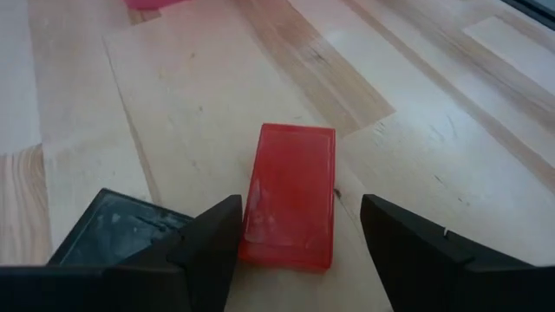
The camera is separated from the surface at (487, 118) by 13 cm.
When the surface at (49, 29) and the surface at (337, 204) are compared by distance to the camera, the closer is the surface at (337, 204).
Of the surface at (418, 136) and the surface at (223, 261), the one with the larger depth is the surface at (418, 136).
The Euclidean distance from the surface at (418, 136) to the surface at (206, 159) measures 9 cm.
